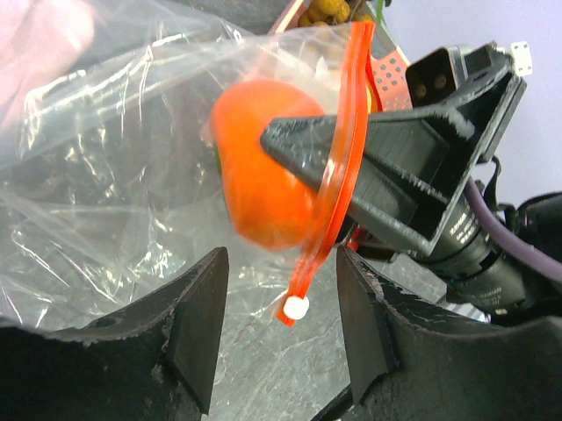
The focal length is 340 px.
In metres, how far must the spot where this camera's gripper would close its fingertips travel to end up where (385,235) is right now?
0.045

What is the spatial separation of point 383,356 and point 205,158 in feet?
0.855

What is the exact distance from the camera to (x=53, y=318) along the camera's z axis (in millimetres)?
215

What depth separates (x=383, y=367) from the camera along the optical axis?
77mm

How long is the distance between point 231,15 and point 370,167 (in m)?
0.325

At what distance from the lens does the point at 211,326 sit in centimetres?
11.2

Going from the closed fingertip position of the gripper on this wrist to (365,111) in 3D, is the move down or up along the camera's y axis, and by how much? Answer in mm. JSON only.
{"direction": "up", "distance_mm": 59}

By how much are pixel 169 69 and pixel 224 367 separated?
0.261 meters

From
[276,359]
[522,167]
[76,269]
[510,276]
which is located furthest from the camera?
[522,167]

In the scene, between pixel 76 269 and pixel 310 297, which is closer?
pixel 76 269

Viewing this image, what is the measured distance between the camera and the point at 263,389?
30.5 centimetres

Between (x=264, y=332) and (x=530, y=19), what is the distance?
62.9cm

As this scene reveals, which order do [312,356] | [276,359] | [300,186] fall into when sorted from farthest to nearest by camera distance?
[312,356]
[276,359]
[300,186]

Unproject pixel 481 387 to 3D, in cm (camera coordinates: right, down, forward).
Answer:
(2.6, 2.4, 4.5)

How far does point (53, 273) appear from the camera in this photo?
22.0cm

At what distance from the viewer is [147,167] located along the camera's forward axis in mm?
276

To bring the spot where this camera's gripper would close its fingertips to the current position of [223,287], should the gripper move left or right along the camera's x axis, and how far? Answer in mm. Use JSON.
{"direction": "left", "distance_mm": 23}

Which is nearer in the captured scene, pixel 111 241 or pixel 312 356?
pixel 111 241

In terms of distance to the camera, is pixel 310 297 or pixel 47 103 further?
pixel 310 297

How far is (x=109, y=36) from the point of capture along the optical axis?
278 mm

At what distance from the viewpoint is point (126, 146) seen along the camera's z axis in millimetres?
269

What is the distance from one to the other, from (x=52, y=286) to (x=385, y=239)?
0.209 m

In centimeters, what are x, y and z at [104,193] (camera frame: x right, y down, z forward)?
(-13.4, -1.2, 25.1)

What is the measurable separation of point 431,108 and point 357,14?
276 millimetres

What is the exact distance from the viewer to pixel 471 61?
0.705ft

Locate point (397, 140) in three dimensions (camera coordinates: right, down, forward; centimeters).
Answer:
(4.9, -3.1, 15.1)

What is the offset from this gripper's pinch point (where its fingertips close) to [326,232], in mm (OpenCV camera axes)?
(19, -9, -4)
